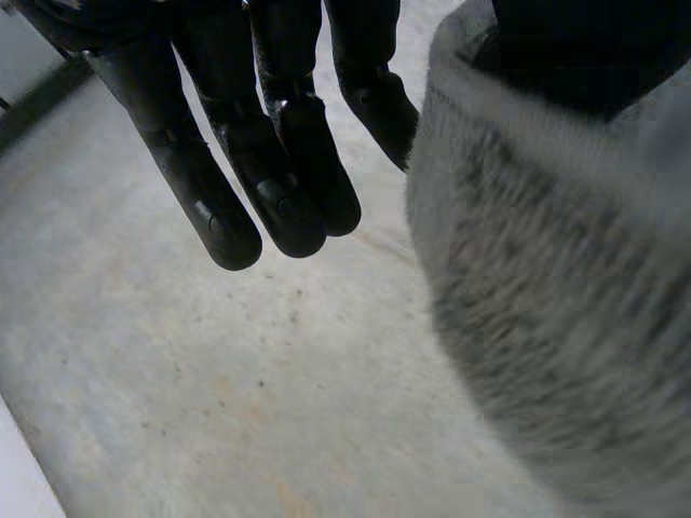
Please tell me the depth of the spot at pixel 1,235 as seen from the camera. Use mm. -> roughly 929 mm
Do you think the spot at pixel 45,147 or the spot at pixel 136,380 is closer to the camera? -> the spot at pixel 136,380
How far away from the viewer does the spot at pixel 132,350 sit in mm? -> roughly 679 mm
The spot at pixel 211,414 — depth in mm? -> roughly 587 mm
what is distance of the spot at pixel 87,358 to the camera
Use mm. -> roughly 698 mm
Please report the distance between the lens and the spot at pixel 63,392. Use mm. -> roughly 680 mm
how far apart the spot at pixel 136,380 and the spot at pixel 132,350
Use mm. -> roughly 55 mm
